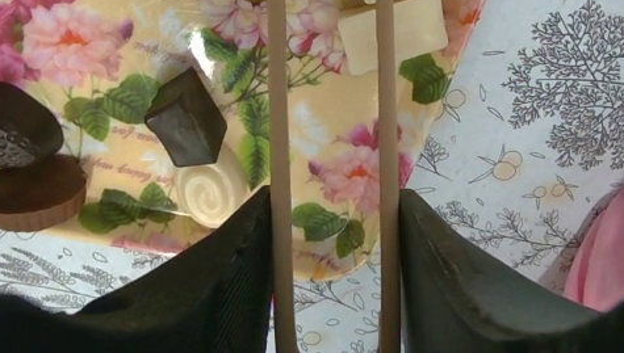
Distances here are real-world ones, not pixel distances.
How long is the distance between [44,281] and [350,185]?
13.7 centimetres

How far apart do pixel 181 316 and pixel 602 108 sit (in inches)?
8.80

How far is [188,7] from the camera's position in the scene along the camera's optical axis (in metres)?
0.193

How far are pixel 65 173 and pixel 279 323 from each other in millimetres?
129

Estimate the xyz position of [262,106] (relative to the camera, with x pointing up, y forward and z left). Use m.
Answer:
(0.027, 0.215, 0.019)

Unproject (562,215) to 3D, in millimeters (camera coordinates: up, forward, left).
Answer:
(-18, 262, -118)

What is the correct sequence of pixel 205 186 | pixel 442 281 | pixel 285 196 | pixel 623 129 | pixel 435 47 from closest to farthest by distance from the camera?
1. pixel 442 281
2. pixel 285 196
3. pixel 435 47
4. pixel 205 186
5. pixel 623 129

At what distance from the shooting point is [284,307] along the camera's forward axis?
0.395ft

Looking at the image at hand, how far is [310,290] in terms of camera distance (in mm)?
269

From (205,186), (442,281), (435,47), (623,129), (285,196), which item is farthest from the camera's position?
(623,129)

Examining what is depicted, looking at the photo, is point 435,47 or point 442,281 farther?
point 435,47

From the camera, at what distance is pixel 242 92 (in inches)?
8.33

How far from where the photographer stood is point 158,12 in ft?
0.634

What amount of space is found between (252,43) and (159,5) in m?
0.034

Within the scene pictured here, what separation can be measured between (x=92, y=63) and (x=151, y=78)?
2.0 centimetres

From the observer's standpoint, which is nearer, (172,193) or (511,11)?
(511,11)

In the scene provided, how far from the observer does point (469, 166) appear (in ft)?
0.798

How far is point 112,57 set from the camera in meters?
0.200

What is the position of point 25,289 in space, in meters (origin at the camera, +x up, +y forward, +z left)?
(-0.048, 0.253, 0.122)

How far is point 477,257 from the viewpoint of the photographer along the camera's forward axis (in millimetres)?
95

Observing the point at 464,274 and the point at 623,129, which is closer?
the point at 464,274

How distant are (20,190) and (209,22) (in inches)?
3.51

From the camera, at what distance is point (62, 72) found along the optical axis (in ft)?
0.660
